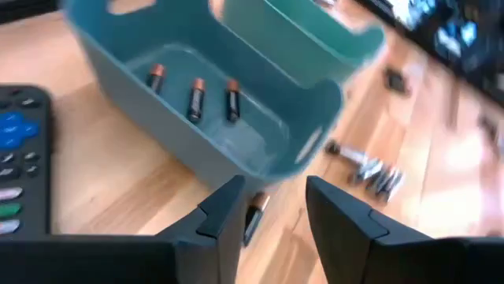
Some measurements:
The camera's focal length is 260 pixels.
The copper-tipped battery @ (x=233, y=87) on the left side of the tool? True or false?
True
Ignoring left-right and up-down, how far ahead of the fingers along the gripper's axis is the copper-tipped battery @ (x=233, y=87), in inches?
Roughly 7.1in ahead of the tips.
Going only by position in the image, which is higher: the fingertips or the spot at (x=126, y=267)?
In the image, the fingertips appear higher than the spot at (x=126, y=267).
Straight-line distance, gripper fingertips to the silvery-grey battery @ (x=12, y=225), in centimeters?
That's about 15.6cm.
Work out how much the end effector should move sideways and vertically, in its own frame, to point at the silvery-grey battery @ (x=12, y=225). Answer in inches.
Move 5.9in to the left and 1.5in down.
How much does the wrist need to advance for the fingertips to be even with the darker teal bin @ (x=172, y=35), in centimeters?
Close to 20.3cm.
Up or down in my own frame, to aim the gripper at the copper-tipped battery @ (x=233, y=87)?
It's up in the gripper's frame.
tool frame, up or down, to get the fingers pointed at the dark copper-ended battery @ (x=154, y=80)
You'd move up.
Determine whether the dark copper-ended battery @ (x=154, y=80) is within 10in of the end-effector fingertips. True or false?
True
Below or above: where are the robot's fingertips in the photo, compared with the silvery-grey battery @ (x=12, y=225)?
The robot's fingertips appear above the silvery-grey battery @ (x=12, y=225) in the photo.
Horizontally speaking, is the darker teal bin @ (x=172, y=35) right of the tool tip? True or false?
False
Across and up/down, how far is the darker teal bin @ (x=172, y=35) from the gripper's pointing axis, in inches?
Shift 3.9in to the left and 2.9in up.
